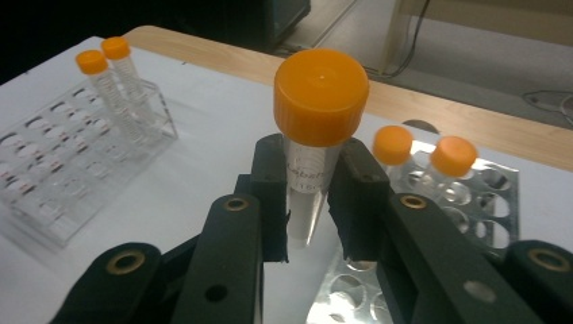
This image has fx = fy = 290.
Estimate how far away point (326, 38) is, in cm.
190.5
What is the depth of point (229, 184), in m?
0.299
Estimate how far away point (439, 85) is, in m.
1.543
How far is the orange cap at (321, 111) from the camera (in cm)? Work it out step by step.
True span ≈ 2.0 cm
Endpoints: (321, 49), (321, 146)
Apparent span = 146 − 49 = 97 px
Distance = focal length × true span / apparent span = 290 × 2.0 / 97 = 6.0 cm
